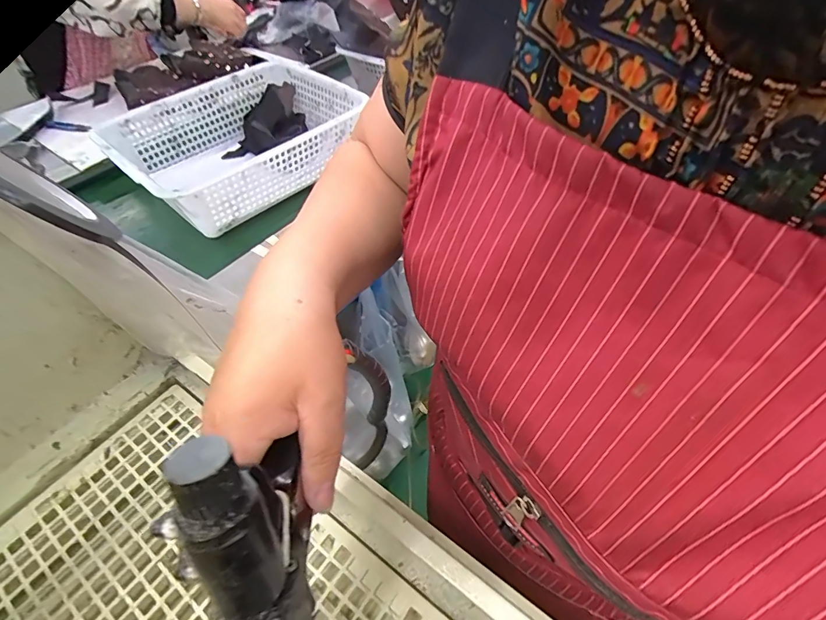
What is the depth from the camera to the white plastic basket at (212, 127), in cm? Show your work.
Opposite edges: (152, 194), (357, 90)
True size parallel to the image plane ≈ 42.2 cm
Size in the image = √((357 - 152)² + (194 - 90)²) = 230 px
Focal length ≈ 420 px
Depth = focal length · true size / size in the image = 420 · 42.2 / 230 = 77.1 cm
